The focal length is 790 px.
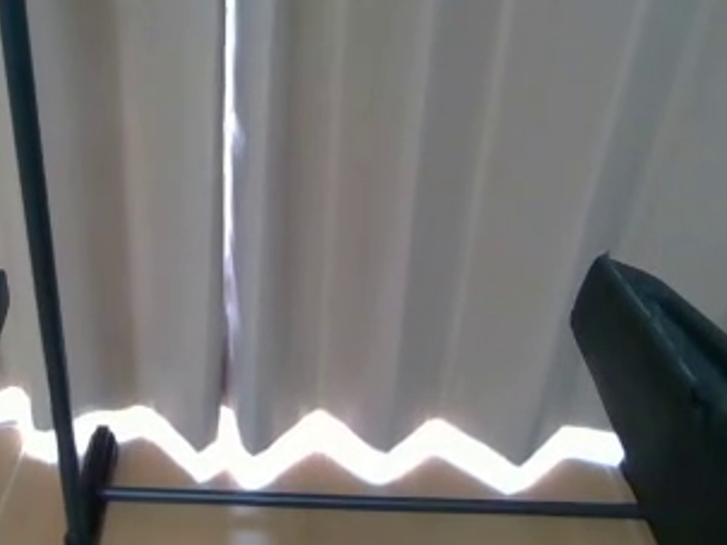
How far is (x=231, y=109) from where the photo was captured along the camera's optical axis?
858mm

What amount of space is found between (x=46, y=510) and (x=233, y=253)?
427mm

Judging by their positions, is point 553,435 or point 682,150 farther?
point 553,435

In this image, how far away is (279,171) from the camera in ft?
2.937

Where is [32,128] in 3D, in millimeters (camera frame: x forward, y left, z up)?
(681, 304, 134)

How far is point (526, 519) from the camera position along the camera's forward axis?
1.063 meters

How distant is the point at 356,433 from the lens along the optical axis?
1106mm

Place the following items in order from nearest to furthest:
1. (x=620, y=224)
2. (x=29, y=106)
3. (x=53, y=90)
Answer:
(x=29, y=106) → (x=53, y=90) → (x=620, y=224)

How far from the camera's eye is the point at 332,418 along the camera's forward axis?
110.3 centimetres

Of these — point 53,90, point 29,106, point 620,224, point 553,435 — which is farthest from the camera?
point 553,435

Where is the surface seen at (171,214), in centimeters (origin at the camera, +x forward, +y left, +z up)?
(91.7, 23.3, 7.0)

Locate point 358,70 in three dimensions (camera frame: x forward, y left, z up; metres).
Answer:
(0.859, 0.010, 0.216)

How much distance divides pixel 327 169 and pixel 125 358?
15.17 inches

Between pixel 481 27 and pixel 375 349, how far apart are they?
41.5cm

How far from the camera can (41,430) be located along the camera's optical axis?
3.441 ft

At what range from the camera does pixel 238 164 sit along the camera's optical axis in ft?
2.907

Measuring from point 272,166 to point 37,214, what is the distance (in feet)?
0.911

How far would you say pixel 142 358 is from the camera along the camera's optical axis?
1.033m

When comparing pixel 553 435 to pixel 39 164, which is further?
pixel 553 435

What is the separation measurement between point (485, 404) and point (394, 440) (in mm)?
134

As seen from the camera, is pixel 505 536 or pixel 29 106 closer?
pixel 29 106

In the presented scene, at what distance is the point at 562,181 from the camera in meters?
0.922

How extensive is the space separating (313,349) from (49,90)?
467mm
